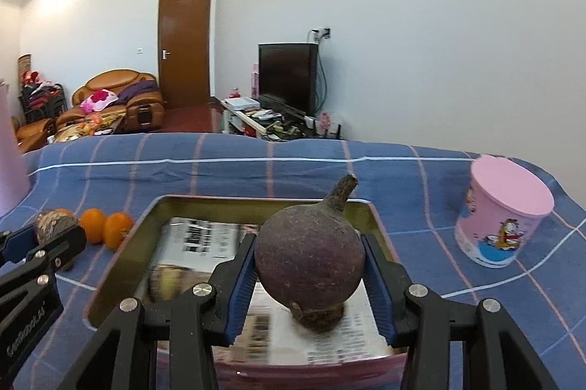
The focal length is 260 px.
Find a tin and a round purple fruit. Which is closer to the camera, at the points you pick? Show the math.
Tin: at (371, 220), depth ≈ 21.5 cm
Round purple fruit: at (309, 254), depth ≈ 9.1 cm
Compare the depths: 9.1 < 21.5
Closer: round purple fruit
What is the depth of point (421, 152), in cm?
30.6
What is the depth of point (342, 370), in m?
0.10
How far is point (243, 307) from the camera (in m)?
0.08
